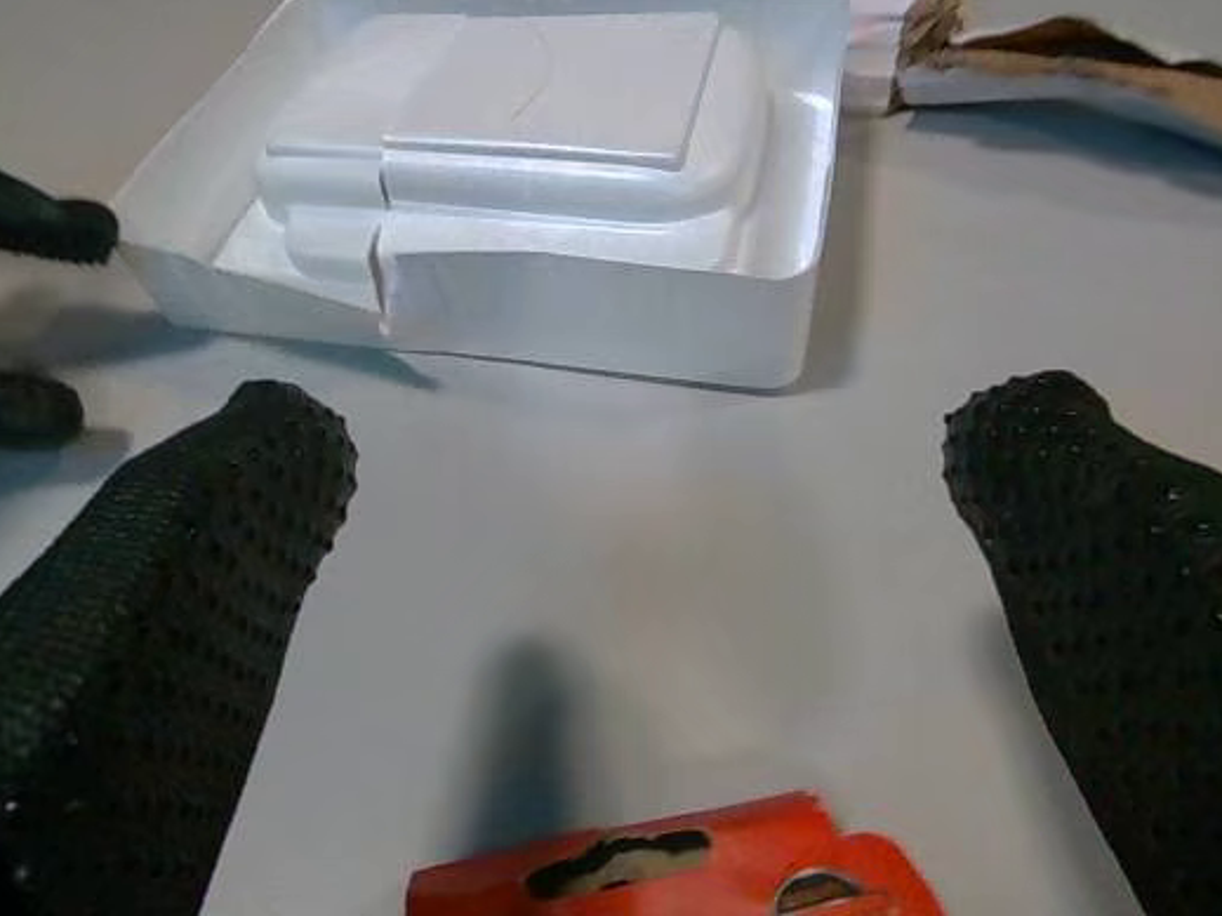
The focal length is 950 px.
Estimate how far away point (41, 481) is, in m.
0.185
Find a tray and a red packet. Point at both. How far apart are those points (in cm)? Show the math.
Tray: at (540, 166), depth ≈ 18.7 cm
Red packet: at (681, 884), depth ≈ 10.9 cm
Difference in the image plane ≈ 9.9 cm
Depth difference = 18.7 - 10.9 = 7.8 cm
Straight-line distance = √(difference in the image plane² + depth difference²) = √(9.9² + 7.8²) = 12.6 cm
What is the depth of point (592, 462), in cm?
16.9
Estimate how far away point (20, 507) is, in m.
0.181
